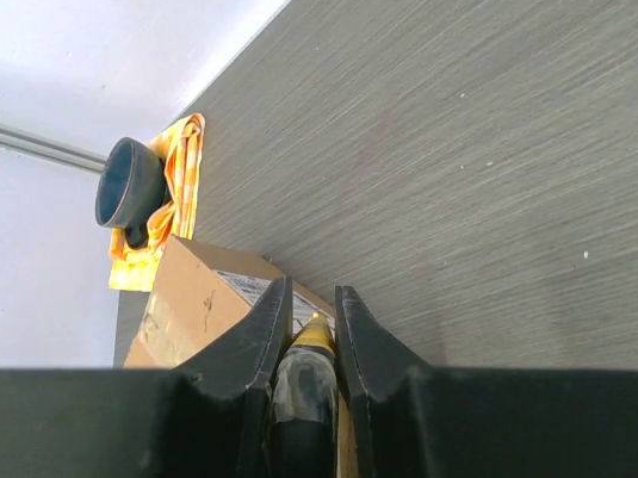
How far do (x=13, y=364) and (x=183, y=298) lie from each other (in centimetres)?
51.7

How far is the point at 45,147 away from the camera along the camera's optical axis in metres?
0.852

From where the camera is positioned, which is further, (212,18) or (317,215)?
(212,18)

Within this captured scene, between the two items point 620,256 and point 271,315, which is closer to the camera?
point 271,315

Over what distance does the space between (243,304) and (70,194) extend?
699 millimetres

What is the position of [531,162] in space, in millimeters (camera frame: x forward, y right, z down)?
(297, 136, -49)

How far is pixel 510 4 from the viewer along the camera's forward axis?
1.096ft

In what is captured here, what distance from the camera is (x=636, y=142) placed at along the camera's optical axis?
254 millimetres

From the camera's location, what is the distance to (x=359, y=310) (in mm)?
118

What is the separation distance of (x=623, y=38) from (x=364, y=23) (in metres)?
0.247

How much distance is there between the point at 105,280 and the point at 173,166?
0.329 meters

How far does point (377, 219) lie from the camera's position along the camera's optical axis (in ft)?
1.274

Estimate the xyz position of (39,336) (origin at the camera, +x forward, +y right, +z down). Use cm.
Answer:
(76.3, -45.9, 16.1)

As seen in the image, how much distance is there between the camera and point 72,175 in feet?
2.904

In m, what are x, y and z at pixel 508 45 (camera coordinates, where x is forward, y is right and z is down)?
(0.328, 0.134, -0.137)

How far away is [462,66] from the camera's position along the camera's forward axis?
355mm

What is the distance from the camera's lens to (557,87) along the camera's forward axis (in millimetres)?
294

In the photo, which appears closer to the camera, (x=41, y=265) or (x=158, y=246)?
(x=158, y=246)

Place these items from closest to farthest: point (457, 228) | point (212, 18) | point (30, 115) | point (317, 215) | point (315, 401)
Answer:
point (315, 401) → point (457, 228) → point (317, 215) → point (212, 18) → point (30, 115)

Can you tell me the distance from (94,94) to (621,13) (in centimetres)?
73.3

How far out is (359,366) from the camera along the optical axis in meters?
0.082

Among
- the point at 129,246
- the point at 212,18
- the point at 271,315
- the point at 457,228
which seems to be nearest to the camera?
the point at 271,315

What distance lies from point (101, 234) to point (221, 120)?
0.397 meters
